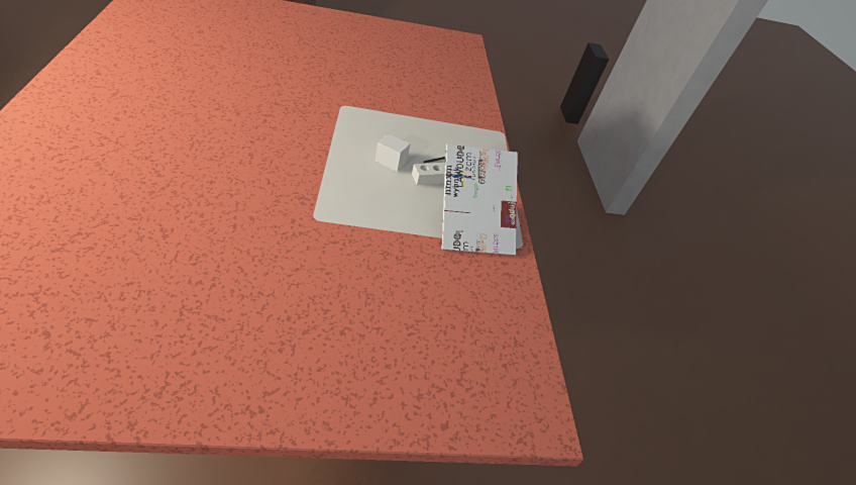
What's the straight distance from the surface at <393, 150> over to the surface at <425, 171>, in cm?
7.8

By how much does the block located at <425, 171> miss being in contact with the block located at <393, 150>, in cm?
2.7

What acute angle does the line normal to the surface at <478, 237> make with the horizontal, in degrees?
57

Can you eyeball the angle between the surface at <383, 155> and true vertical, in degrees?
0

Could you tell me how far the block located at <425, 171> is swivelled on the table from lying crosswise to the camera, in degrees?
18

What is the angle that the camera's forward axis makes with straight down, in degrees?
44

